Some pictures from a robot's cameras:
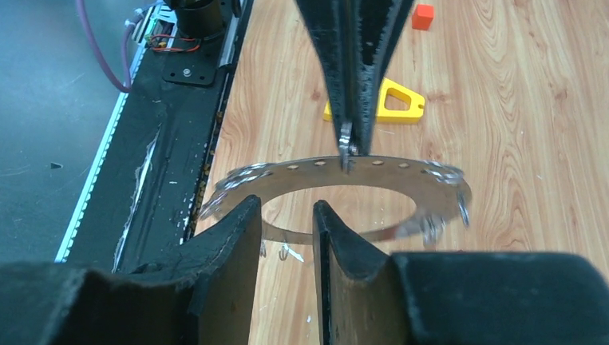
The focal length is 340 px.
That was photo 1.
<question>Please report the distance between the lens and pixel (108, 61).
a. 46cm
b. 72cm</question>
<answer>a</answer>
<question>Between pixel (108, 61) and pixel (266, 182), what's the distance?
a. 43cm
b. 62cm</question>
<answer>a</answer>
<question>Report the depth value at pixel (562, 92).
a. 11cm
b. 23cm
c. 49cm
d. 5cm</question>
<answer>c</answer>
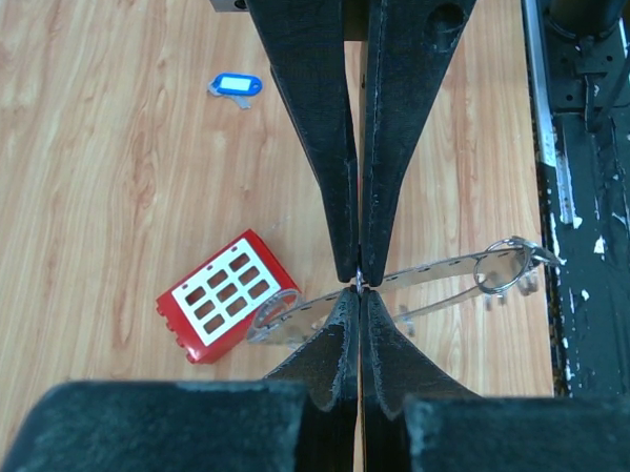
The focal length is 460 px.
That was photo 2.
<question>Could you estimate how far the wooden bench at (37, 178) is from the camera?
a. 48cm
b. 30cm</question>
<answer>a</answer>
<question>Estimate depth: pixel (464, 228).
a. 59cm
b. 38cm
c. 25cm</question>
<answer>b</answer>
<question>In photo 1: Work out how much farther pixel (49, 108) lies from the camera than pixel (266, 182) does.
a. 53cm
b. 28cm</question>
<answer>b</answer>
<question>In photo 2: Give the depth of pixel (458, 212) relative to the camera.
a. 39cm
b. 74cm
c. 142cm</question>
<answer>a</answer>
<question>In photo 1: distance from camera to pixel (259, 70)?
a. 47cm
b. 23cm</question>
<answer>a</answer>
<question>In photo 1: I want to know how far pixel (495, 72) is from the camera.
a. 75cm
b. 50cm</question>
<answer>b</answer>
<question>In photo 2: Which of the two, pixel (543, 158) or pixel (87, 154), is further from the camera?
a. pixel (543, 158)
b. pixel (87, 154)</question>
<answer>b</answer>
